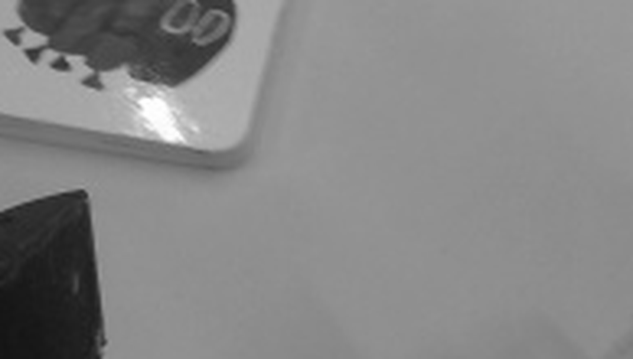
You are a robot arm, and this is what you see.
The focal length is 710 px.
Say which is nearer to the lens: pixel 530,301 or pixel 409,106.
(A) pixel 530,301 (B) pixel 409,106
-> A
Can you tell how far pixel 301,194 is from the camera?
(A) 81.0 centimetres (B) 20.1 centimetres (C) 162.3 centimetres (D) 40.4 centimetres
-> B
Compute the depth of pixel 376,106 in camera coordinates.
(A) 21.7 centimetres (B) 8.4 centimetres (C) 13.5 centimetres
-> A
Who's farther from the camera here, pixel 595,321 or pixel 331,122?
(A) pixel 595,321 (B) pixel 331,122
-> B
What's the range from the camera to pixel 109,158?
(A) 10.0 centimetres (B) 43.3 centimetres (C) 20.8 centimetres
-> C
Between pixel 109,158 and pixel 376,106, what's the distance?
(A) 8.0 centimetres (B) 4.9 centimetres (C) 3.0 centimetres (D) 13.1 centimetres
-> A
